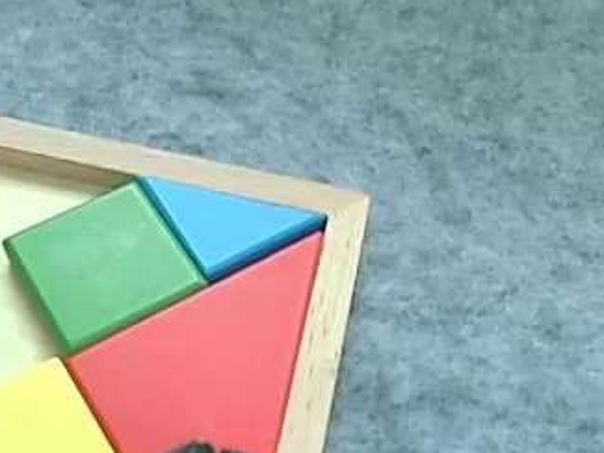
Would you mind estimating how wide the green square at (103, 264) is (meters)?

Roughly 0.035 metres.

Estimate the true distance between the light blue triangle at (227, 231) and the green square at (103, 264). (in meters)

That's roughly 0.030 metres.

